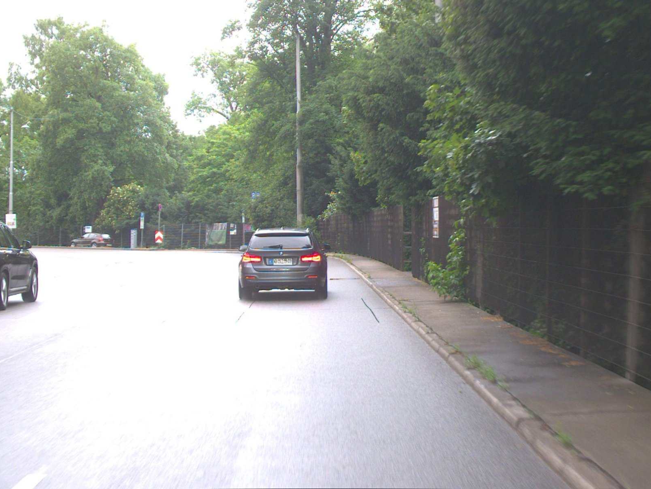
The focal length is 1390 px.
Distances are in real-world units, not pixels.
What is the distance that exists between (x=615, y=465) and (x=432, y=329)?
414 inches

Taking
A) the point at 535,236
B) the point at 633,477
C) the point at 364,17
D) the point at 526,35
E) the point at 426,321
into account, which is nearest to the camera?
the point at 633,477

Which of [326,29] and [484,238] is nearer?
[484,238]

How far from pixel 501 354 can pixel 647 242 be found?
306cm

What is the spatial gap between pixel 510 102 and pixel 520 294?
626 centimetres

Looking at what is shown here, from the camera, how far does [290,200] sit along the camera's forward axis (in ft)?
262

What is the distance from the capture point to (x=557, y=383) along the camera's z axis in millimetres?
12171

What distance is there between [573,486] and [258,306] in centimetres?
1753

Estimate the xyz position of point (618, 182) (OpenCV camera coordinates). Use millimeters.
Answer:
(2463, -515, 11722)

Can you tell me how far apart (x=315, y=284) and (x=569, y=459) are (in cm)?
1886

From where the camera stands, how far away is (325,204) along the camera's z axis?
249 ft

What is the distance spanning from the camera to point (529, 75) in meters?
12.1

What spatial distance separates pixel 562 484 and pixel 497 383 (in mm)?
4137

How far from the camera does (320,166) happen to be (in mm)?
78201

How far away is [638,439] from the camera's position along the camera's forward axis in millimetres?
9023

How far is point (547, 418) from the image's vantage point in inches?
397

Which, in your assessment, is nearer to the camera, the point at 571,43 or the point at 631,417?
the point at 631,417

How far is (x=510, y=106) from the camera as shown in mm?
13145

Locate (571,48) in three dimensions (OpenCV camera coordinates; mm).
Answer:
(1993, -1574, 11269)

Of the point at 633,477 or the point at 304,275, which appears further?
the point at 304,275

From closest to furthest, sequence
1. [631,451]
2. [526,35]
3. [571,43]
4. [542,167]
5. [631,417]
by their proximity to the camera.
[631,451] < [631,417] < [571,43] < [526,35] < [542,167]

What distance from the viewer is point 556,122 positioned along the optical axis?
11.7m

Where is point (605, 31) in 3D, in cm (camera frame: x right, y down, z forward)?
(227, -171, 1131)
